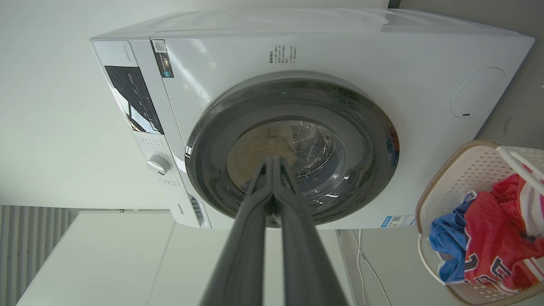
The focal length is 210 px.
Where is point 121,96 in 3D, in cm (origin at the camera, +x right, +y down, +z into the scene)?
(-31.1, -11.2, 43.2)

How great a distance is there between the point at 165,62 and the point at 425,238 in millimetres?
699

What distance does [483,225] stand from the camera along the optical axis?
0.38 m

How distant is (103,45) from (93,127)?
1052 millimetres

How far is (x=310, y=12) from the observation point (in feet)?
2.09

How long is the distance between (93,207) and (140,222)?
19.31 inches

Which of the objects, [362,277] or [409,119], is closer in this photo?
[409,119]

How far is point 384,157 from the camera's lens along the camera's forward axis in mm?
454

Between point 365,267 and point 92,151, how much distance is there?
5.839 feet

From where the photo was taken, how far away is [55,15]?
0.82 metres

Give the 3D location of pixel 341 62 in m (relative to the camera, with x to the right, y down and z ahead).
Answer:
(0.128, -0.159, 0.377)

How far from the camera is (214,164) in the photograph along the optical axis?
489 mm

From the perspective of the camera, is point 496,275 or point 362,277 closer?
point 496,275

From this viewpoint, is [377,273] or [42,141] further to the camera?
[42,141]

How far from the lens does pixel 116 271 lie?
1.17 metres

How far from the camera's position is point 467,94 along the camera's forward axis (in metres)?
0.42

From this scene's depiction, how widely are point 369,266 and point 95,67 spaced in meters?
1.71

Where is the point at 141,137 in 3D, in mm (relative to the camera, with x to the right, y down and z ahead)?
(-308, -31, 499)

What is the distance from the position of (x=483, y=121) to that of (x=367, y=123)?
30.4 centimetres

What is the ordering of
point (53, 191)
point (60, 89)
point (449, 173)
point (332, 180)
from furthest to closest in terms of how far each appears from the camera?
point (53, 191) → point (60, 89) → point (332, 180) → point (449, 173)

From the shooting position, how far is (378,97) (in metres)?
0.42

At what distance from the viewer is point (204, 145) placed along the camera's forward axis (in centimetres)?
43.9

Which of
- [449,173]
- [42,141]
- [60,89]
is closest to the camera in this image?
[449,173]
